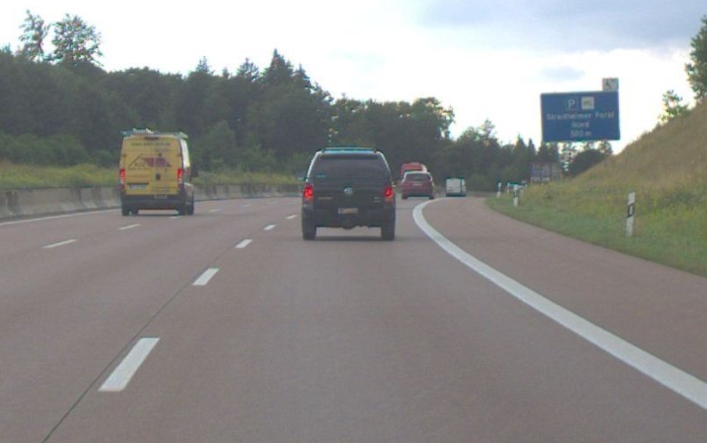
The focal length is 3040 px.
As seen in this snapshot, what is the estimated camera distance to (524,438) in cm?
1677

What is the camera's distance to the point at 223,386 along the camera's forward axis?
66.6ft

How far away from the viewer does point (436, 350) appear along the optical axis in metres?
24.5

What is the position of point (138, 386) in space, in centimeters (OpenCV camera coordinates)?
(-144, 109, 2032)

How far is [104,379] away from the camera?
67.7 ft

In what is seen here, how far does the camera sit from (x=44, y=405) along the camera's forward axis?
61.2ft

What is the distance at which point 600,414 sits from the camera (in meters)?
18.4

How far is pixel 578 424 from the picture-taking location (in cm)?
1770

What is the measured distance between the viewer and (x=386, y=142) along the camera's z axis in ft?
199

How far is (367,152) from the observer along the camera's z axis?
61232 mm
